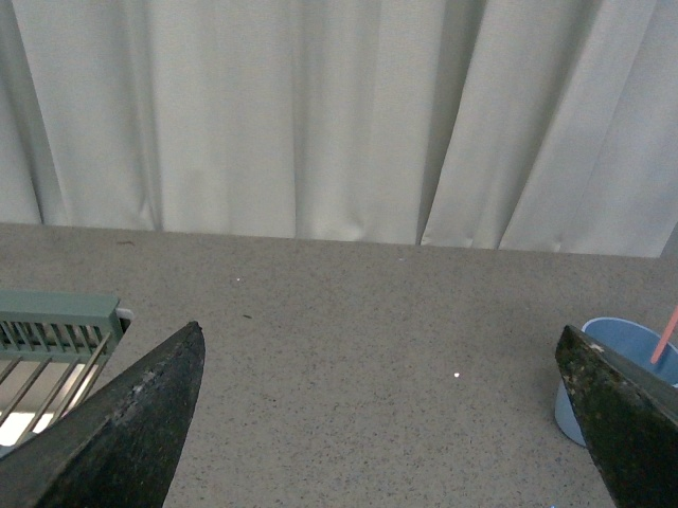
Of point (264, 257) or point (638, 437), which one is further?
point (264, 257)

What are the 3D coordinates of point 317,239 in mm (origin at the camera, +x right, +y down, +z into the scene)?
(-33, -33, 665)

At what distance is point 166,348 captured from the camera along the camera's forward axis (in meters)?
0.085

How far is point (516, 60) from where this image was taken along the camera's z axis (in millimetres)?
514

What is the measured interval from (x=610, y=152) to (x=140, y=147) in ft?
2.184

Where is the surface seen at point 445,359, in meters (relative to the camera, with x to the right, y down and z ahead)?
(0.119, 0.110, 0.471)

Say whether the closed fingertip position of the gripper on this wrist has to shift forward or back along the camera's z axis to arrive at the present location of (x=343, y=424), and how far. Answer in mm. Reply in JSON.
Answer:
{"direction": "forward", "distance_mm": 291}

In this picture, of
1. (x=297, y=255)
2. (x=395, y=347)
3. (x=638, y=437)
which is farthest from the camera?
(x=297, y=255)

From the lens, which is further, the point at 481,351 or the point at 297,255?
the point at 297,255

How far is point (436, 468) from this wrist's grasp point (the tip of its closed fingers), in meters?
0.317

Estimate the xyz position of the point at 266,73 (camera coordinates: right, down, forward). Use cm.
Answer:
(-9.0, -23.4, 52.7)

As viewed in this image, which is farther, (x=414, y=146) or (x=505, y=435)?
(x=414, y=146)

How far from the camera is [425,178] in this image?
607 millimetres

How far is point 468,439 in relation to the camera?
0.389 meters

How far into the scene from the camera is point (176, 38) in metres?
0.509

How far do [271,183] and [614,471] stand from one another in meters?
0.573

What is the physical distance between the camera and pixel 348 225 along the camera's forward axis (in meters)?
0.653

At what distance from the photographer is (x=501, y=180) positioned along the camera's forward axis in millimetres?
615

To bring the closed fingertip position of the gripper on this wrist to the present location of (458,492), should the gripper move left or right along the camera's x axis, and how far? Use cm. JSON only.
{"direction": "right", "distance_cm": 8.9}

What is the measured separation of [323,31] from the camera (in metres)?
0.508

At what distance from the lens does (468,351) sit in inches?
19.01

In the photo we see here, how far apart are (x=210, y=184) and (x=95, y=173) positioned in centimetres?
16.4

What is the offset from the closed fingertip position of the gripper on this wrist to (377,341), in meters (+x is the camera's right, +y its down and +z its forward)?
(0.034, 0.074, 0.383)

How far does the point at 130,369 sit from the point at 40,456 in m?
0.020

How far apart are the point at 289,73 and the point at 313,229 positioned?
229 millimetres

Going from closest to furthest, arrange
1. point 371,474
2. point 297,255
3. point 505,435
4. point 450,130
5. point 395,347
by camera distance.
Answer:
point 371,474 → point 505,435 → point 395,347 → point 450,130 → point 297,255

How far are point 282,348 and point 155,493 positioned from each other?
39.1cm
